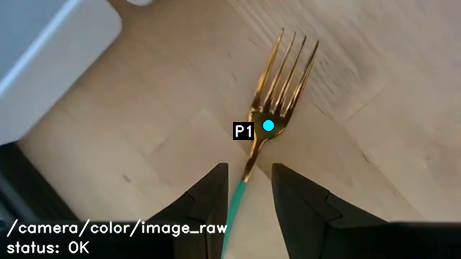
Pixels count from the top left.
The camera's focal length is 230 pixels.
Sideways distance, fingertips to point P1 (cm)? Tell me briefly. 0.8 centimeters to the right, roughly.
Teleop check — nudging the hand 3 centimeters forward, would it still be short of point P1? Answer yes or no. no
